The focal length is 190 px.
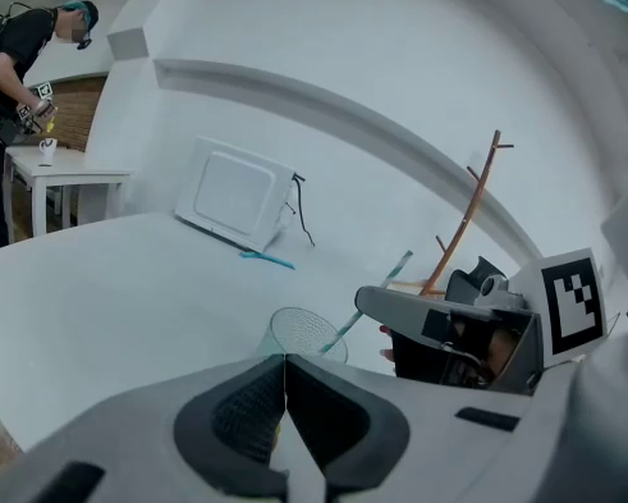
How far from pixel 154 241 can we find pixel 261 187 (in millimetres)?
283

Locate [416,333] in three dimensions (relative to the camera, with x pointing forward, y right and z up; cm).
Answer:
(12.4, 7.3, -5.6)

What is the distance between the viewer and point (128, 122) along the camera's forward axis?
720 millimetres

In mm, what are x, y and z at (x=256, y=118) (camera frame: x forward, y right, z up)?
(913, -291, 736)

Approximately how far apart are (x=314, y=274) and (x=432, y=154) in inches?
36.25

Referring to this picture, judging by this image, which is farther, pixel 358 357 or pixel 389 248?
pixel 389 248

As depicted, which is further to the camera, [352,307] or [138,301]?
[352,307]

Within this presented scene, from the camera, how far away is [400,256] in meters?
1.112

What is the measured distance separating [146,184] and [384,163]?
146.4 cm

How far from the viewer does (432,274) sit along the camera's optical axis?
89.7cm

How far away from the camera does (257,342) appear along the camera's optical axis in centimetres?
24.3

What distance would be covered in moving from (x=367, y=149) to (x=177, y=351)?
1.136 meters

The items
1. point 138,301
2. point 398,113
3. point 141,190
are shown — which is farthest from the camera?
point 141,190

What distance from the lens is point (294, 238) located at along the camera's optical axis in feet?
3.065

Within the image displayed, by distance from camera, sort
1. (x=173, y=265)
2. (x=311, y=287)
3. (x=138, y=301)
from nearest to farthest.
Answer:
(x=138, y=301) → (x=173, y=265) → (x=311, y=287)

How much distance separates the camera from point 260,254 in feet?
1.713

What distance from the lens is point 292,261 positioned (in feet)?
2.026

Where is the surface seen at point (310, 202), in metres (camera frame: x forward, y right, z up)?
(1.031, -0.017, 0.263)

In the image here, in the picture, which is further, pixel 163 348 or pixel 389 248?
pixel 389 248

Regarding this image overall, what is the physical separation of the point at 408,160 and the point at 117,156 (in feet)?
5.690

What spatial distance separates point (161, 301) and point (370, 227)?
3.366 feet

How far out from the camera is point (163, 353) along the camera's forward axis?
15.2 cm

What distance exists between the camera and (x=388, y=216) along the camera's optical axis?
3.484 ft
